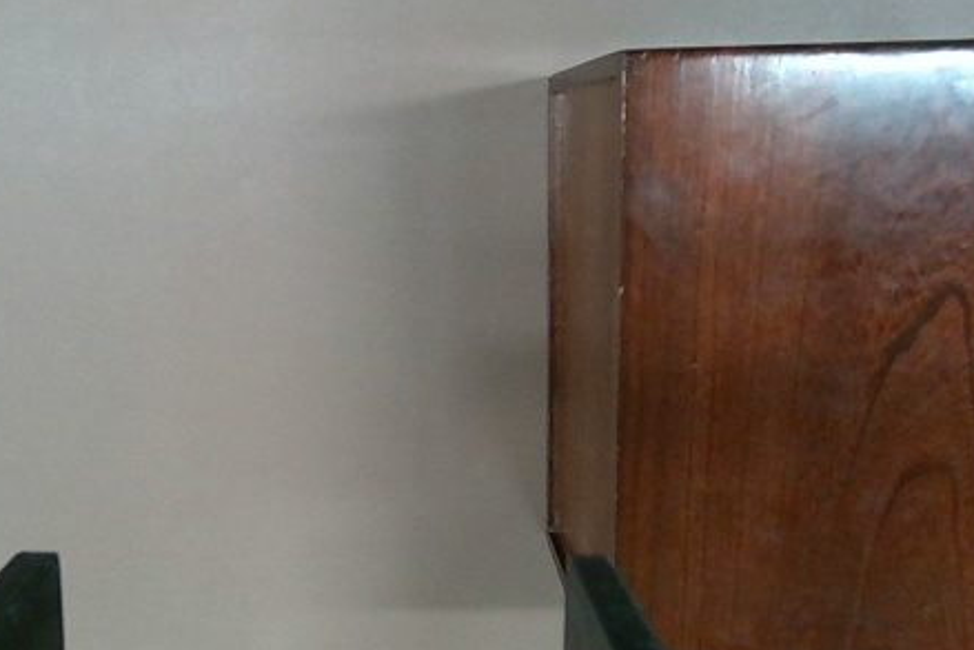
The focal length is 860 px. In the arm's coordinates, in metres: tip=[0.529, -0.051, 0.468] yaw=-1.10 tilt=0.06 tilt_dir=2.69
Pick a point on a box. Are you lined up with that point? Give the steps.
Box: pixel (828, 378)
Where the gripper would land: (385, 279)
Offset right in the picture ≈ 0.222 m
Offset up in the picture ≈ -0.023 m
Picture right, in the arm's axes = (cos(yaw), sin(yaw)) = (cos(-1.10), sin(-1.10)) = (0.454, -0.891)
Picture up, in the arm's axes = (-sin(yaw), cos(yaw)) = (0.891, 0.454)
Move = offset right × picture right + offset up × picture up = 0.222 × (0.454, -0.891) + (-0.023) × (0.891, 0.454) = (0.080, -0.208) m
Goal = tip + move = (0.529, -0.051) + (0.080, -0.208) = (0.609, -0.259) m
Length of the move = √(0.080² + (-0.208)²) = 0.223 m
Lined up (within 0.02 m)? 0.223 ≥ 0.02, so no
